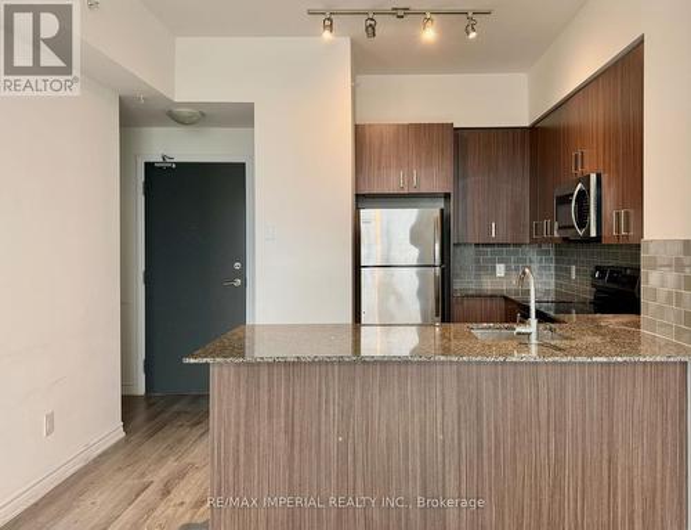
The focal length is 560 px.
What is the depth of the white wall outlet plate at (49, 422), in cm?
304.5
